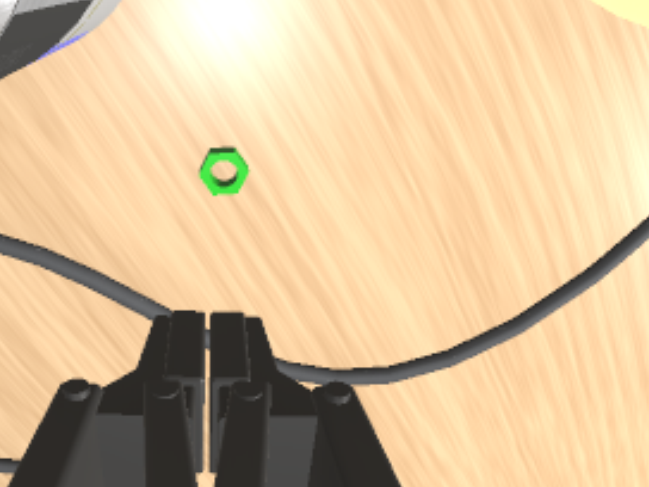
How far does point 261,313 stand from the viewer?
0.211 meters

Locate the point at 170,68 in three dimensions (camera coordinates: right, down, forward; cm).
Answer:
(-4.3, -5.1, 17.4)

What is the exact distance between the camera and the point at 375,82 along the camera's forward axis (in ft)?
0.606

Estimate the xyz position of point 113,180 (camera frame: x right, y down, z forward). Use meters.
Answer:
(-0.064, -0.020, 0.185)

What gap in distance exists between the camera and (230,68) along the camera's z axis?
0.579 feet

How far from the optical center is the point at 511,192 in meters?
0.206

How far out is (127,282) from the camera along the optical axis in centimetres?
19.9

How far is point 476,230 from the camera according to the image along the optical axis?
0.210 m

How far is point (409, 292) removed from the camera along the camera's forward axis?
21.6cm

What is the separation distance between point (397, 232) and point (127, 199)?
0.285ft

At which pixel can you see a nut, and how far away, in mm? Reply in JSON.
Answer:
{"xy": [223, 185], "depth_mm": 186}

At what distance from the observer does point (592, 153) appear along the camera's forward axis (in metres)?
0.205
